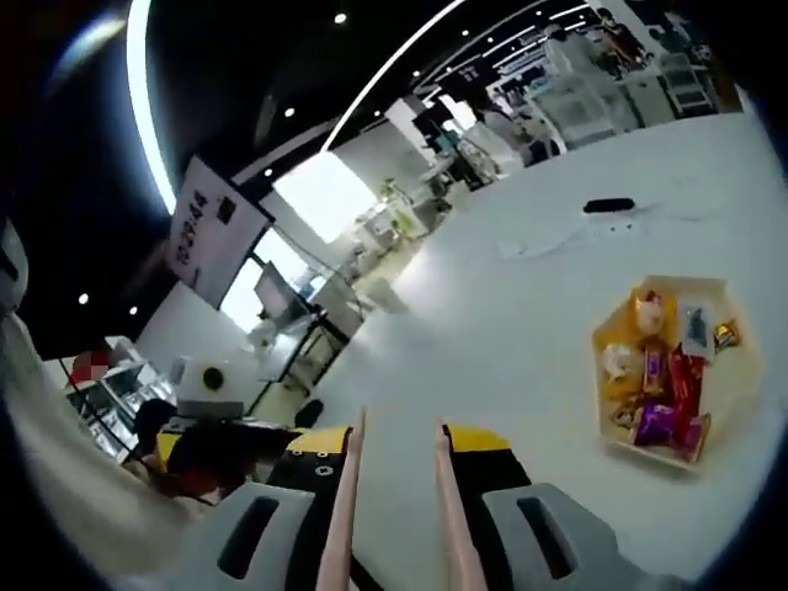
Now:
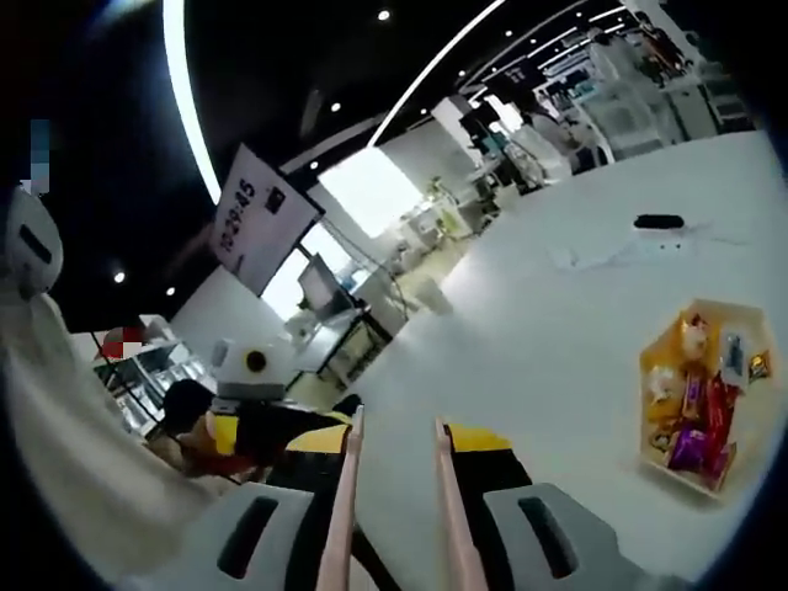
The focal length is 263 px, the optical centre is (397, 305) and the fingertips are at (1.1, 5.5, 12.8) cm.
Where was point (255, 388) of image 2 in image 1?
[215, 406]
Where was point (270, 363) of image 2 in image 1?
[227, 380]
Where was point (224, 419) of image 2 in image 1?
[170, 437]
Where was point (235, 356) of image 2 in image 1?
[192, 373]
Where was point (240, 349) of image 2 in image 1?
[197, 365]
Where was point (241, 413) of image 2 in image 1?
[193, 432]
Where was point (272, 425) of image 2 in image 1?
[236, 443]
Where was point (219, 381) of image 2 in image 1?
[179, 399]
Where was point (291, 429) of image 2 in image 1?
[256, 446]
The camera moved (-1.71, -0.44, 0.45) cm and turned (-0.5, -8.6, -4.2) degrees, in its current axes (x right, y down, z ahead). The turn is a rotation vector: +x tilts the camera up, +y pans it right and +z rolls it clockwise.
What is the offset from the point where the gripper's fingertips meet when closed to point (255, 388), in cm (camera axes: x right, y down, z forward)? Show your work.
Same point in image 1: (215, 406)
Lens distortion: too large to triangulate
Depth ~ 23.8 cm
Right of the camera ~ -15.0 cm
Down from the camera ~ 8.8 cm
From the fingertips = (right, down, depth) - fingertips = (-15.0, 8.8, 23.8) - (1.1, 5.5, 12.8) = (-16.1, 3.3, 11.0) cm
Would closing now pinch that exact spot? no
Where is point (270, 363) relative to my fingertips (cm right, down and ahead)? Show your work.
Same point in image 1: (227, 380)
Lens distortion: too large to triangulate
Depth ~ 25.3 cm
Right of the camera ~ -13.7 cm
Down from the camera ~ 6.2 cm
From the fingertips = (right, down, depth) - fingertips = (-13.7, 6.2, 25.3) - (1.1, 5.5, 12.8) = (-14.8, 0.7, 12.5) cm
Would closing now pinch that exact spot? no
